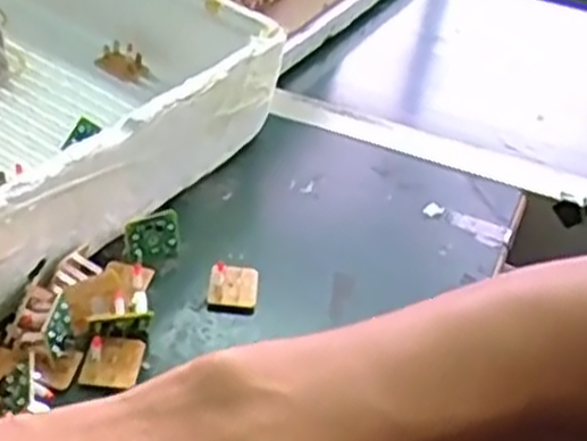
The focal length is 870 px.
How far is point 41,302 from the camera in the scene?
1.298 ft

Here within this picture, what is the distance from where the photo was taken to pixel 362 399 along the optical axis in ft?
0.866

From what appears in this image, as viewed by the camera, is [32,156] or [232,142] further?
[232,142]

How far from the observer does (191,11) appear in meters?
0.548

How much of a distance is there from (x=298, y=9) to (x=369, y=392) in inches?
19.62

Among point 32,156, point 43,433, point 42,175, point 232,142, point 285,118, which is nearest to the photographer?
point 43,433

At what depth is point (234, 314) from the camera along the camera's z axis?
436 millimetres

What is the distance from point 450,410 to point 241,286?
7.39 inches

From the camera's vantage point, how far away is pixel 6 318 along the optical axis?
394 millimetres

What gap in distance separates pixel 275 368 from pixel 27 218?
0.167m

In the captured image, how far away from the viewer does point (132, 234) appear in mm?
450

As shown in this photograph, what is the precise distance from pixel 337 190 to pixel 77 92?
172mm

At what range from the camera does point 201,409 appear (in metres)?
0.252

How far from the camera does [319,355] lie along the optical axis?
0.274 m

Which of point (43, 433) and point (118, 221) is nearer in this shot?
point (43, 433)

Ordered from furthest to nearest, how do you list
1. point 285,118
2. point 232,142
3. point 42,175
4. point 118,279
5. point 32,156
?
1. point 285,118
2. point 232,142
3. point 32,156
4. point 118,279
5. point 42,175

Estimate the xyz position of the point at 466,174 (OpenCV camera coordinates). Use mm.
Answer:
(114, -30, 575)

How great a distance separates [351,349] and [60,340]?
0.168 metres

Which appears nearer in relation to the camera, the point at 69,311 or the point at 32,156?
the point at 69,311

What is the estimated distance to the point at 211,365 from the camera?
0.868ft

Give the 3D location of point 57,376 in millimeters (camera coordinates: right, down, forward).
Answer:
(-104, 69, 381)

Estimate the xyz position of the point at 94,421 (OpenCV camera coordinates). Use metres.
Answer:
(-0.057, 0.058, 0.250)

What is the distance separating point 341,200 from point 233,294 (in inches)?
4.58
